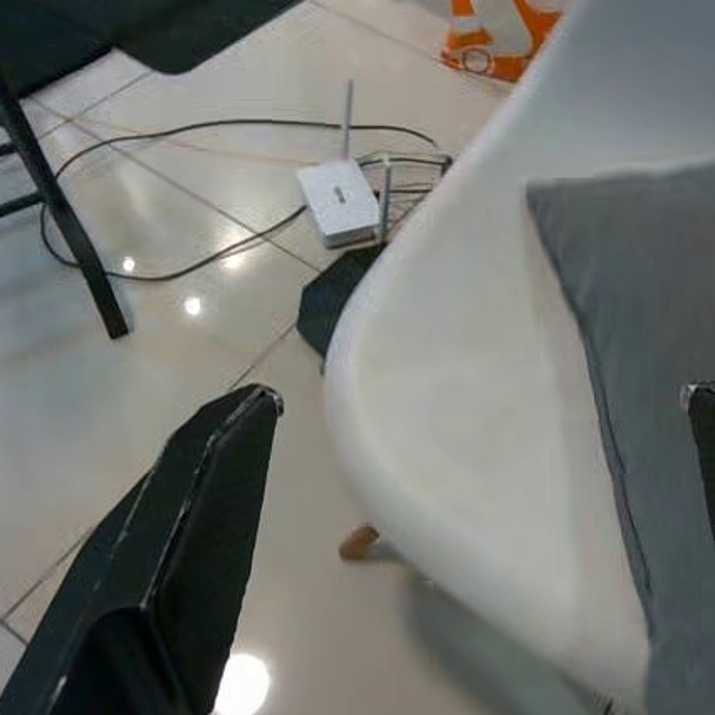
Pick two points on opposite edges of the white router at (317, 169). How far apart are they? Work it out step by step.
Physical span ≈ 8.7 cm
Opposite edges: (297, 174), (354, 161)
Span in pixels = √((354 − 297)² + (174 − 161)²) = 58 px
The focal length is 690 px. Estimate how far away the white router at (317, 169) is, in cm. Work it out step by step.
Distance from the camera = focal length × physical span / span in pixels = 690 × 8.7 / 58 = 103.5 cm
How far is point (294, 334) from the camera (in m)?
0.897
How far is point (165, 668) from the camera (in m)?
0.071
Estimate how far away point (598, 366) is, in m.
0.419
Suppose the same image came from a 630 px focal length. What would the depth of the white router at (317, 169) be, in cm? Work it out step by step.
Distance from the camera = focal length × physical span / span in pixels = 630 × 8.7 / 58 = 94.5 cm
